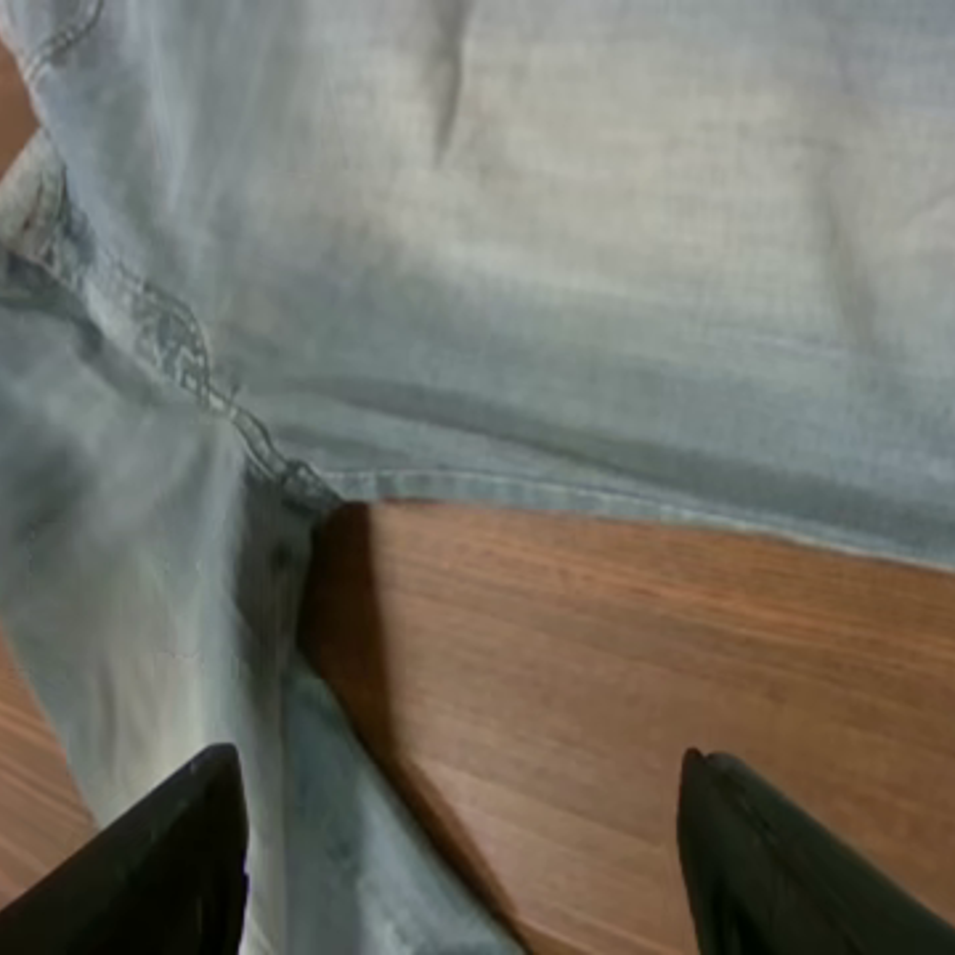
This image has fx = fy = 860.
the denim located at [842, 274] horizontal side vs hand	right
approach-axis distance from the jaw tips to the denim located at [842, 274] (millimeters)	201
